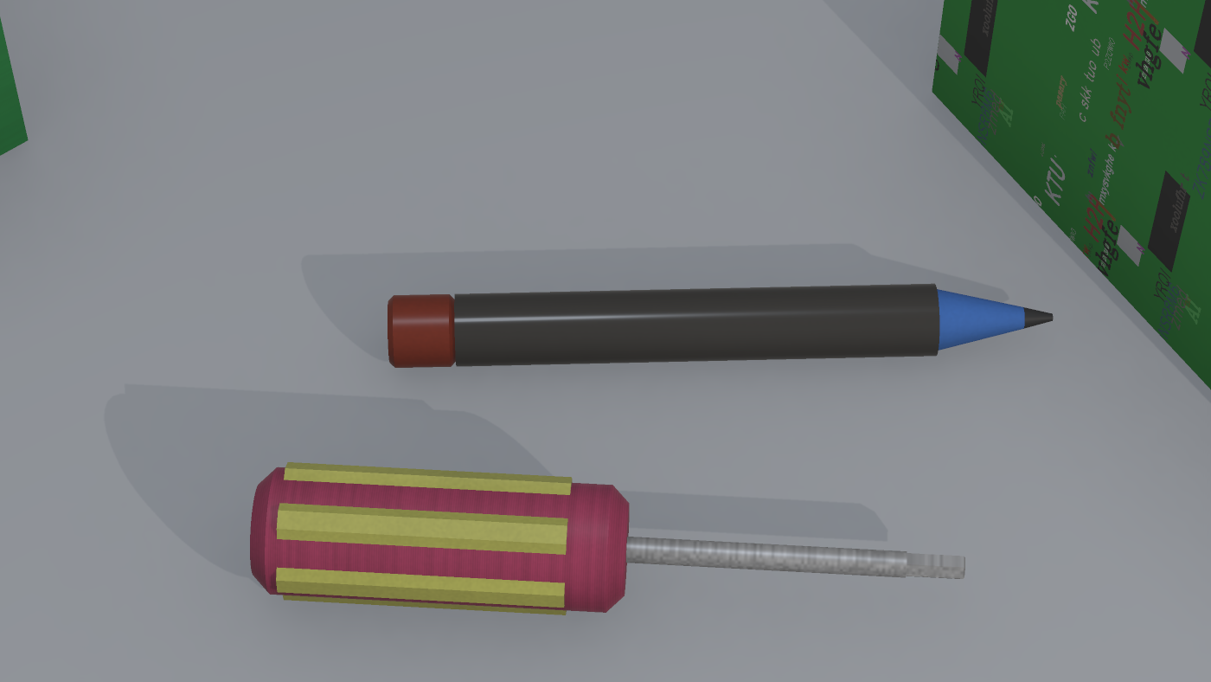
Operator: I'd like to know the distance between the marker at (691,324) and the screwdriver at (491,542).
Robot: 64 millimeters.
Operator: I'd like to know the distance between the spot at pixel (1036,88) and the spot at pixel (406,537).
Robot: 146 millimeters.
Operator: I'd like to know the distance between the spot at pixel (804,313) and the spot at pixel (866,556).
Robot: 53 millimeters.
Operator: I'd like to know the distance between the spot at pixel (468,512) and the spot at pixel (1183,30).
Robot: 145 millimeters.
Operator: What's the camera's distance to the screwdriver at (491,542)?
Robot: 545 millimeters.
Operator: Tell me the distance between the camera and the spot at pixel (1036,88).
Robot: 593 millimeters.
Operator: Depth estimate for the marker at (691,324), please.
Robot: 584 millimeters.
Operator: Looking at this photo, what's the depth of the spot at pixel (468,512)?
Robot: 548 millimeters.
